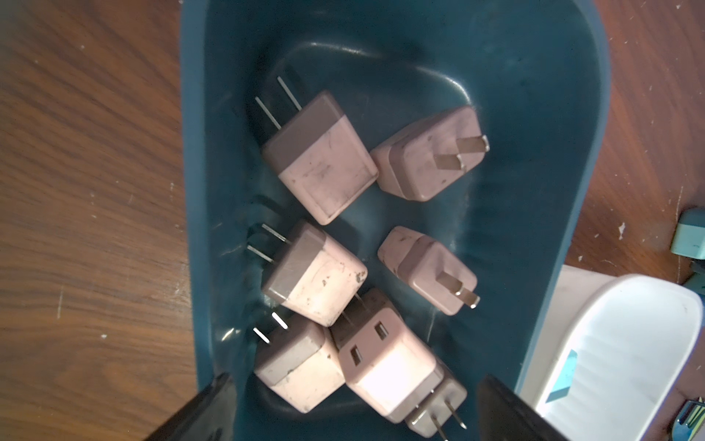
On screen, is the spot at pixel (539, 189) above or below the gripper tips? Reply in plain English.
In the picture, the spot at pixel (539, 189) is above the gripper tips.
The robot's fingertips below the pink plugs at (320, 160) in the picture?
Yes.
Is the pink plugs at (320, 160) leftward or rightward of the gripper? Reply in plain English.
Looks like left.
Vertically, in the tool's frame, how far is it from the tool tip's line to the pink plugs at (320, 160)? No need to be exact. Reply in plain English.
Roughly 6 centimetres up.
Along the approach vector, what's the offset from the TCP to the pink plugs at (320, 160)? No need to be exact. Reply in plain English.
5 centimetres or so.
